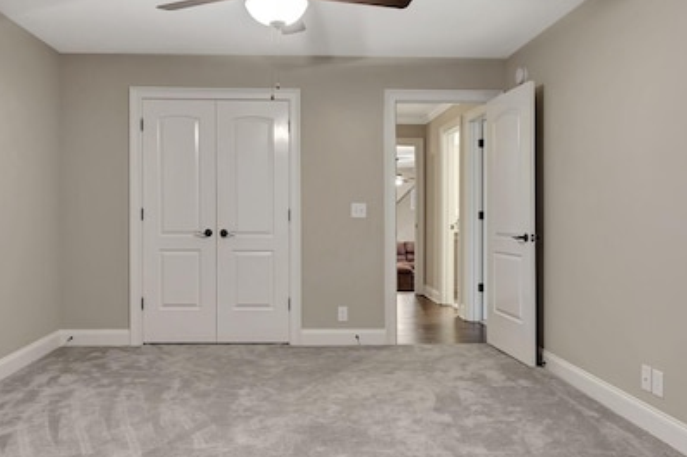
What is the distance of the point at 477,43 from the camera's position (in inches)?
182

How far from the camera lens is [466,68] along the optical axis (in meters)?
5.11

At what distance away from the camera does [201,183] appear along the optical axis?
4.94 metres

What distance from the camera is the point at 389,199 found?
16.6 feet

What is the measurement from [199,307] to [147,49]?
87.1 inches

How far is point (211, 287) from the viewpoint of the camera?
16.4 feet

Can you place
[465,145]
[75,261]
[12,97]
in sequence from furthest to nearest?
[465,145] → [75,261] → [12,97]

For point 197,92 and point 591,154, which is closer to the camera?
point 591,154

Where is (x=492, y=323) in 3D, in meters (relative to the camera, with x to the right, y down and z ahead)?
(1.25, 0.79, 4.99)

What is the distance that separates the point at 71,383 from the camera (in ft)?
12.6

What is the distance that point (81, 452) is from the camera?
2754 millimetres

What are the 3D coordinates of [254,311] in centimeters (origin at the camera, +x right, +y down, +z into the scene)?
(-77, 71, 503)

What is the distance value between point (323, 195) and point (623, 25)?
103 inches

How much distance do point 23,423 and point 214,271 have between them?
209cm

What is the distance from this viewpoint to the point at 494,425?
3.18m

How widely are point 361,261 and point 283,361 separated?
112 centimetres

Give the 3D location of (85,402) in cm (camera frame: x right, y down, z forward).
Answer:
(-154, 103, 346)

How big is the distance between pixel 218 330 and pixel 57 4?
2.81m

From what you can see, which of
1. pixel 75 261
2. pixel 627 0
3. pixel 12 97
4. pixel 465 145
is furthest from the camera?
pixel 465 145

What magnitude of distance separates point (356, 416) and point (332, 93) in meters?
2.80

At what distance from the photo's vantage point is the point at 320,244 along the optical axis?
5043 millimetres

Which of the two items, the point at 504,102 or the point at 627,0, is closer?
the point at 627,0

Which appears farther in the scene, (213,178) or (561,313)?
(213,178)
